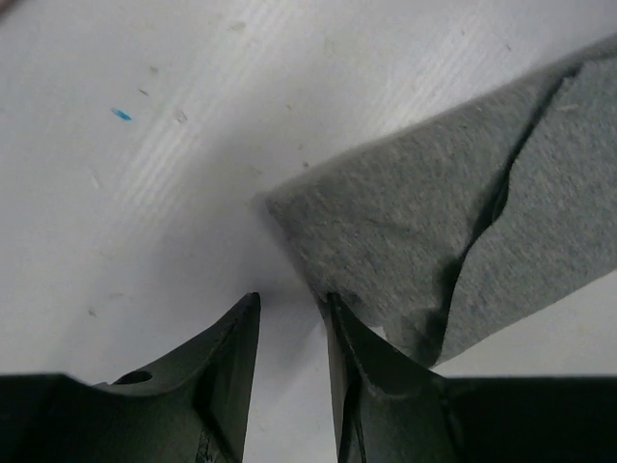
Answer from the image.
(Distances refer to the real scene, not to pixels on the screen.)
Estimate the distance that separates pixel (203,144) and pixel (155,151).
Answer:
Approximately 1.6 cm.
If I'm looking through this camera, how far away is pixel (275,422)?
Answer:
Approximately 17.6 cm.
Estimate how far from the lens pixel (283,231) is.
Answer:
Approximately 14.3 cm.
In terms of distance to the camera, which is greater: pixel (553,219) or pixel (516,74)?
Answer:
Pixel (553,219).
